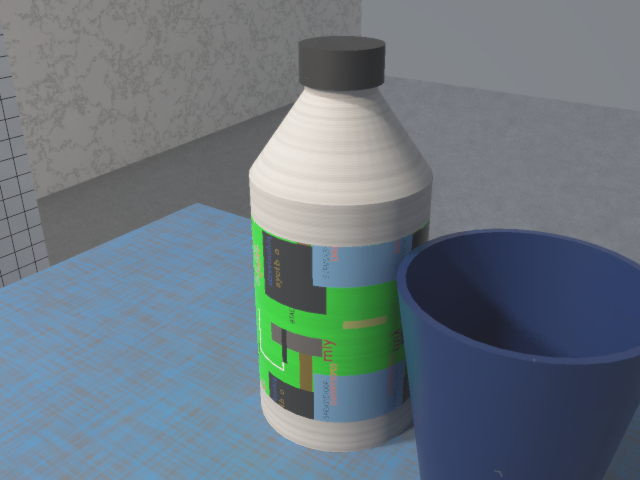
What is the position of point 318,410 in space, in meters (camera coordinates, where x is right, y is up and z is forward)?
(-0.001, -0.065, 0.258)

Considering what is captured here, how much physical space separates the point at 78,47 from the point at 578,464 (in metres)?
3.087

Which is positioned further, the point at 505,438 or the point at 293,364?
the point at 293,364

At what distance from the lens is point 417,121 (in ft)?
13.160

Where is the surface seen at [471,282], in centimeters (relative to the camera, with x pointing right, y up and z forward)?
(5.7, -1.6, 25.4)

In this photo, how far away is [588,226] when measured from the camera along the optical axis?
2648mm

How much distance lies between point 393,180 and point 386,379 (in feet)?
0.259

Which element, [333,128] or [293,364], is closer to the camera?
[333,128]

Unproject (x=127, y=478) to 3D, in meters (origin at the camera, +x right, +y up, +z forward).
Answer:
(-0.073, -0.090, 0.254)

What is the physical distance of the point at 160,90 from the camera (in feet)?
11.153

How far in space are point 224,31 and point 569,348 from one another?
12.159ft

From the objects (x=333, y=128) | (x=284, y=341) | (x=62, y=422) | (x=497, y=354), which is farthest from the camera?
(x=62, y=422)

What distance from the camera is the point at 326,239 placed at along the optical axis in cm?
22.6

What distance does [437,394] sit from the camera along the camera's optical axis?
8.06 inches

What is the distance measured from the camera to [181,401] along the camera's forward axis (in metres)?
0.294

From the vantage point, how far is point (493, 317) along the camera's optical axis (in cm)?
25.9

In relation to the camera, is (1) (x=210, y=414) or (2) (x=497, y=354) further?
(1) (x=210, y=414)

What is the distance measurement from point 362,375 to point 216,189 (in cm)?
282.7

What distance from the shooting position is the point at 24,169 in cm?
64.0

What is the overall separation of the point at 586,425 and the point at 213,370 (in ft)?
0.578

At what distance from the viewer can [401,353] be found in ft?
0.841

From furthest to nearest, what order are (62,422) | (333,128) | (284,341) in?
(62,422) → (284,341) → (333,128)
